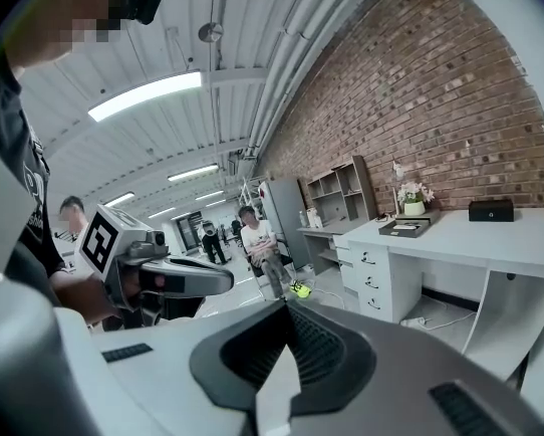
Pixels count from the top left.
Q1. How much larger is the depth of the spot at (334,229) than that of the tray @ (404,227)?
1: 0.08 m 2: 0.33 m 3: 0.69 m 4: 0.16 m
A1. 3: 0.69 m

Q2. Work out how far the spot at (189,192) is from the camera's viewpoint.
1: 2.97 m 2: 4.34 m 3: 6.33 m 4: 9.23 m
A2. 2: 4.34 m

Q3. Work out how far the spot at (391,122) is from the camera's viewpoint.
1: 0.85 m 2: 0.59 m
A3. 1: 0.85 m

